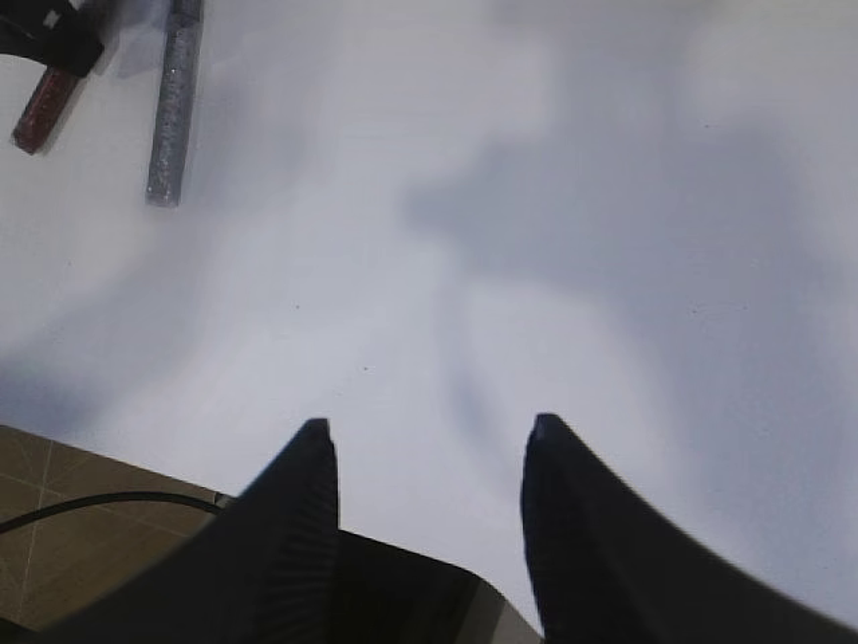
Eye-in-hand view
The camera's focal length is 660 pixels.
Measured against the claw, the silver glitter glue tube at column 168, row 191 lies left.
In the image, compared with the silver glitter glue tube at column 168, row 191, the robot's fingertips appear lower.
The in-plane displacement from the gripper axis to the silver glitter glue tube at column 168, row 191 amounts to 0.13 m left and 0.02 m down.
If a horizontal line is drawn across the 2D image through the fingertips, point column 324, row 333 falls above it.
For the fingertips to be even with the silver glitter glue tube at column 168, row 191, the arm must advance 0.25 m.
